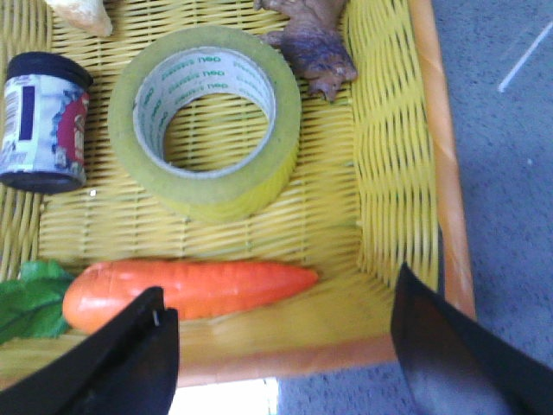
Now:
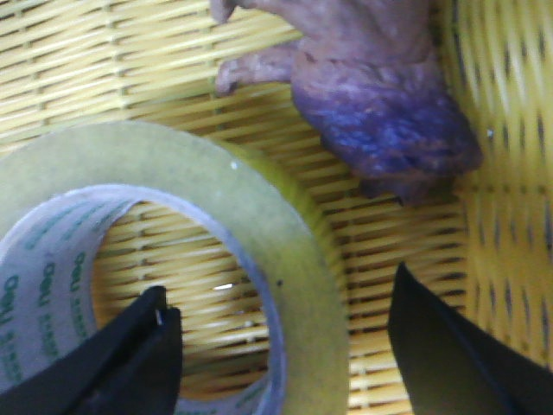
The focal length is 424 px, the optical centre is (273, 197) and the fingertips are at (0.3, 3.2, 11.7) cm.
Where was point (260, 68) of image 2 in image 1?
[267, 38]
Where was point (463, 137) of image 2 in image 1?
[348, 61]
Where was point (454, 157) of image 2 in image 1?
[344, 67]
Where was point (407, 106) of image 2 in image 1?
[326, 43]
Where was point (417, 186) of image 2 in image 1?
[331, 86]
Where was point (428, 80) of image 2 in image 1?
[334, 36]
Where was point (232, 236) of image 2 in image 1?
[259, 65]
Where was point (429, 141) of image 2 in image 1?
[334, 55]
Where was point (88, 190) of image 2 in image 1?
[201, 48]
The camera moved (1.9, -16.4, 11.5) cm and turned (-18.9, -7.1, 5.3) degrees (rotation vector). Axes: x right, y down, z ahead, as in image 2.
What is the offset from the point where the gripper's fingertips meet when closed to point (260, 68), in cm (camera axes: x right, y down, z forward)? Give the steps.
In image 1: (267, 38)
Lens distortion: small
With the camera's turn undone = (267, 38) rotated by (18.9, 7.1, -5.3) degrees = (299, -154)
Parallax in y = -154 - 68 = -222 px
Pixels from centre = -154 - 197 = -351 px
Depth = (focal length * move down - pixels from centre * move ahead) / parallax = (424 * (-16.4) - (-351) * 11.5) / (-222) = (-6953.6 - (-4036.5)) / (-222) = -2917.1 / (-222) = 13.1 cm
Right of the camera = (x - centre x) * depth / focal length = (260 - 273) * 13.1 / 424 = -0.4 cm
Down from the camera = (y - centre y) * depth / focal length = (68 - 197) * 13.1 / 424 = -4.0 cm
Offset = (right, down, depth) - fingertips = (-0.4, -4.0, 13.1) - (0.3, 3.2, 11.7) = (-0.7, -7.2, 1.4) cm
Would the fingertips close on that exact spot? no
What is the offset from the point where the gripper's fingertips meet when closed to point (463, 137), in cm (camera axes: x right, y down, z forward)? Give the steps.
In image 1: (348, 61)
Lens distortion: small
With the camera's turn undone = (348, 61) rotated by (18.9, 7.1, -5.3) degrees = (401, -138)
Parallax in y = -138 - 137 = -275 px
Pixels from centre = -138 - 197 = -335 px
Depth = (focal length * move down - pixels from centre * move ahead) / parallax = (424 * (-16.4) - (-335) * 11.5) / (-275) = (-6953.6 - (-3852.5)) / (-275) = -3101.1 / (-275) = 11.3 cm
Right of the camera = (x - centre x) * depth / focal length = (463 - 273) * 11.3 / 424 = 5.1 cm
Down from the camera = (y - centre y) * depth / focal length = (137 - 197) * 11.3 / 424 = -1.6 cm
Offset = (right, down, depth) - fingertips = (5.1, -1.6, 11.3) - (0.3, 3.2, 11.7) = (4.8, -4.8, -0.4) cm
Would the fingertips close on that exact spot? no
